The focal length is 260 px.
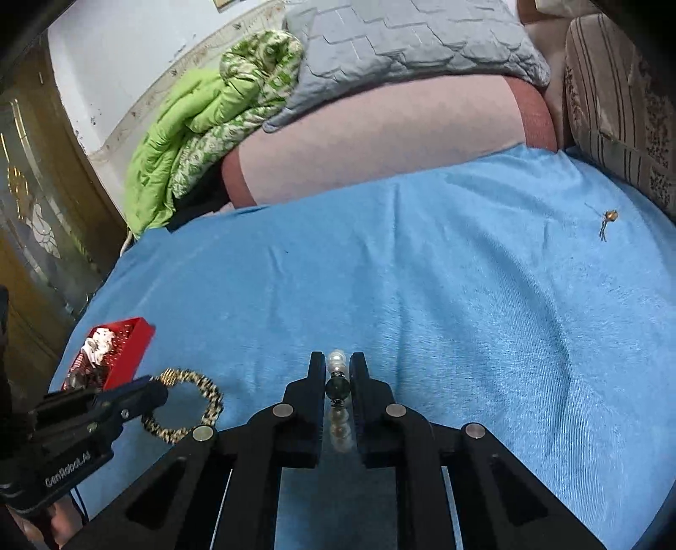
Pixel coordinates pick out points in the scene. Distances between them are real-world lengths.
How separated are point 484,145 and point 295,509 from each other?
1.951 feet

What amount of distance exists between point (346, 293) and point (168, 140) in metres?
0.72

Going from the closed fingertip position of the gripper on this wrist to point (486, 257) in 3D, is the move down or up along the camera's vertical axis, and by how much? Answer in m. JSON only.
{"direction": "up", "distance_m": 0.070}

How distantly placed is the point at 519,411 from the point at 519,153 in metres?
0.48

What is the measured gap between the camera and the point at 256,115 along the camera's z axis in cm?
47.6

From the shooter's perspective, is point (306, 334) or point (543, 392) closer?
point (543, 392)

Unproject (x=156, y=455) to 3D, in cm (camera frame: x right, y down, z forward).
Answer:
(-17.9, 16.5, 17.8)

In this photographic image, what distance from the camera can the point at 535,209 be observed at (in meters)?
0.24

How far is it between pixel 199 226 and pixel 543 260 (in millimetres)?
708

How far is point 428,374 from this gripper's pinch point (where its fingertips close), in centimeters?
8.2

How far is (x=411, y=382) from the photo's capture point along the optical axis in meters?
0.17

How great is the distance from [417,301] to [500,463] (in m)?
0.18

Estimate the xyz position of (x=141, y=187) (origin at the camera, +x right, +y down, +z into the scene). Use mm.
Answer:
(-621, -340, 623)

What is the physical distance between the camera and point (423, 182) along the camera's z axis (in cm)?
38.4

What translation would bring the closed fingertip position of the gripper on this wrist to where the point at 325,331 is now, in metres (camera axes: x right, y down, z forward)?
(-0.009, -0.001, 0.106)

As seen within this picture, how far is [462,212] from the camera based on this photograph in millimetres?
287

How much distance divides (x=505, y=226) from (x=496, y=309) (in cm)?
12.2

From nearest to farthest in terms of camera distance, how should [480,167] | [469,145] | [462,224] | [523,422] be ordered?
1. [523,422]
2. [462,224]
3. [480,167]
4. [469,145]

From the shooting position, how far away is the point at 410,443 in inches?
2.41

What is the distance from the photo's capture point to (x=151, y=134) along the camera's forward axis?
1.732 ft

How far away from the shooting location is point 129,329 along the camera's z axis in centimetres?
30.6

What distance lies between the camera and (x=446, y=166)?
1.432 feet

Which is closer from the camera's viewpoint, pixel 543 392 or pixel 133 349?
pixel 543 392

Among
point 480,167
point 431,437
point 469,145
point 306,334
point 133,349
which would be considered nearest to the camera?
point 431,437

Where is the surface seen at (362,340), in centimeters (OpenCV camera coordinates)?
(2.4, 4.0, 21.4)

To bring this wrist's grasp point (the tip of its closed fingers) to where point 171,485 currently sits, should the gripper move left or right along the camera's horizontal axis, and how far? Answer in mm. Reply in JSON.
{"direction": "left", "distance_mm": 45}

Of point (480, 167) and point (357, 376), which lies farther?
point (480, 167)
